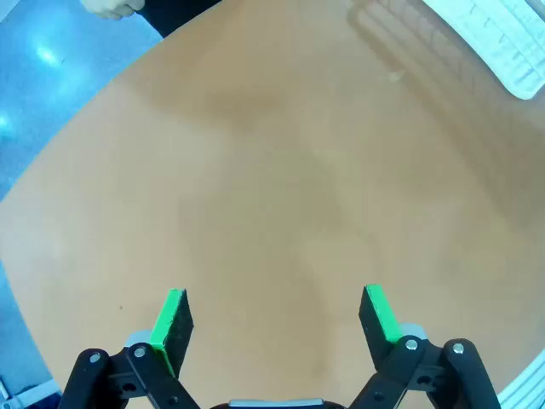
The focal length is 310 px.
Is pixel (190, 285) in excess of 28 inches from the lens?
no
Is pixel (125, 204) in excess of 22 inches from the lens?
no
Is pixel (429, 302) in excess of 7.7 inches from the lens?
yes
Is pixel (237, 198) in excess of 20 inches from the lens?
no
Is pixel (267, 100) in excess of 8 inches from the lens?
yes
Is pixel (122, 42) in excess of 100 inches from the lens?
no
